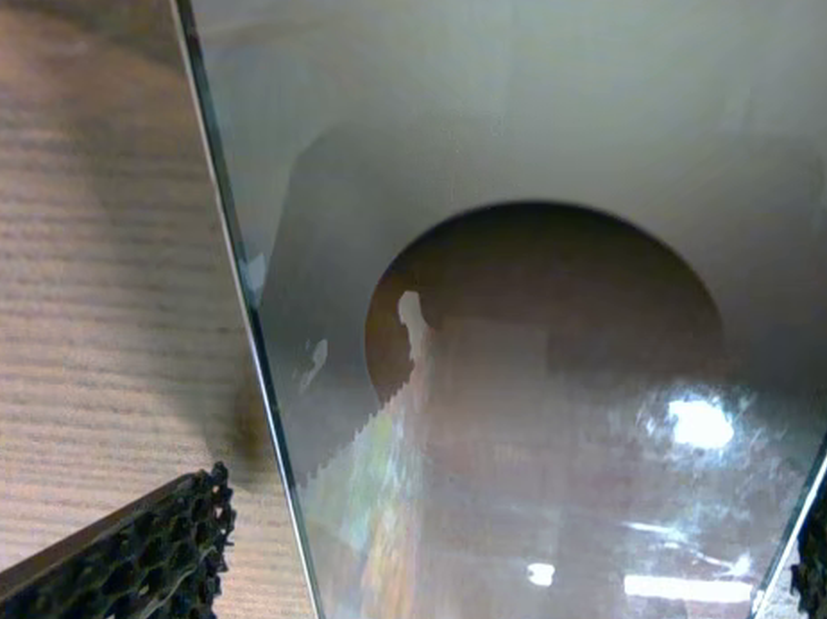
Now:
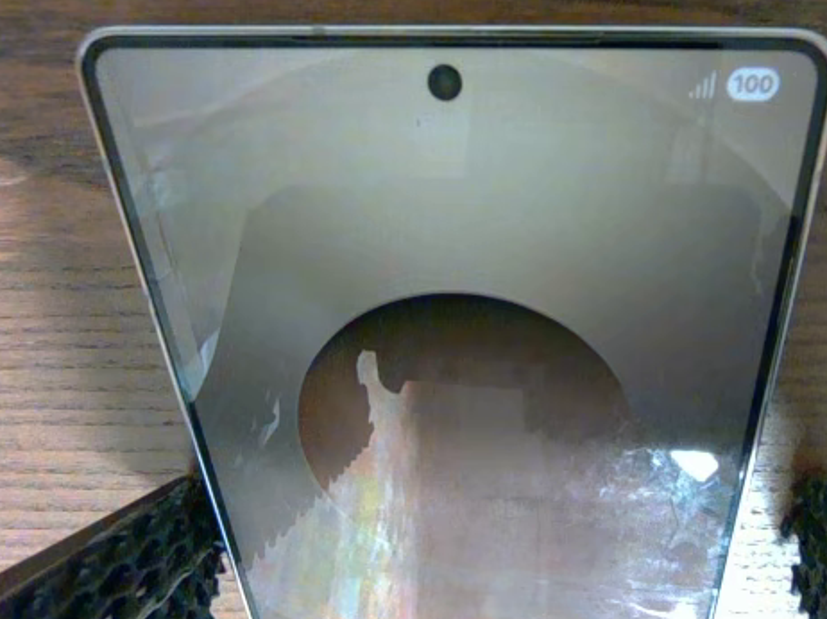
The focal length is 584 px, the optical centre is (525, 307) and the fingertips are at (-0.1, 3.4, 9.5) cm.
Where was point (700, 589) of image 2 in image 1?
[768, 541]
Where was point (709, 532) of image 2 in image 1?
[788, 483]
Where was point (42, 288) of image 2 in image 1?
[97, 174]
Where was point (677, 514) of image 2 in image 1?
[757, 461]
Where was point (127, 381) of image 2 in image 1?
[183, 283]
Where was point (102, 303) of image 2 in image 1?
[161, 194]
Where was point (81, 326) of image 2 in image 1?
[137, 219]
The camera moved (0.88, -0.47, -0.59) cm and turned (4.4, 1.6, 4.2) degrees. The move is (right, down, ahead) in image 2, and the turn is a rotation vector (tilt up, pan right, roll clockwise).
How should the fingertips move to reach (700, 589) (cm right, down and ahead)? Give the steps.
Same point in image 1: (768, 541)
Lens distortion: small
Corrected for the turn = (768, 541) rotated by (-4.4, -1.6, -4.2) degrees = (775, 573)
Parallax in x = 775 - 700 = 75 px
Pixels from centre = 775 - 525 = 250 px
Depth = (focal length * move right - pixels from centre * move ahead) / parallax = (584 * 0.88 - 250 * (-0.59)) / 75 = (513.92 - (-147.5)) / 75 = 661.42 / 75 = 8.8 cm
Right of the camera = (x - centre x) * depth / focal length = (700 - 525) * 8.8 / 584 = 2.6 cm
Down from the camera = (y - centre y) * depth / focal length = (589 - 307) * 8.8 / 584 = 4.2 cm
From the fingertips = (right, down, depth) - fingertips = (2.6, 4.2, 8.8) - (-0.1, 3.4, 9.5) = (2.7, 0.8, -0.7) cm
Between the fingers? maybe
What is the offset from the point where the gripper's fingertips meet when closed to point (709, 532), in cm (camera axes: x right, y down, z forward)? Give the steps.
Same point in image 1: (788, 483)
Lens distortion: small
Corrected for the turn = (788, 483) rotated by (-4.4, -1.6, -4.2) degrees = (789, 511)
Parallax in x = 789 - 709 = 80 px
Pixels from centre = 789 - 525 = 264 px
Depth = (focal length * move right - pixels from centre * move ahead) / parallax = (584 * 0.88 - 264 * (-0.59)) / 80 = (513.92 - (-155.76)) / 80 = 669.68 / 80 = 8.4 cm
Right of the camera = (x - centre x) * depth / focal length = (709 - 525) * 8.4 / 584 = 2.6 cm
Down from the camera = (y - centre y) * depth / focal length = (532 - 307) * 8.4 / 584 = 3.2 cm
From the fingertips = (right, down, depth) - fingertips = (2.6, 3.2, 8.4) - (-0.1, 3.4, 9.5) = (2.7, -0.2, -1.1) cm
Between the fingers? maybe
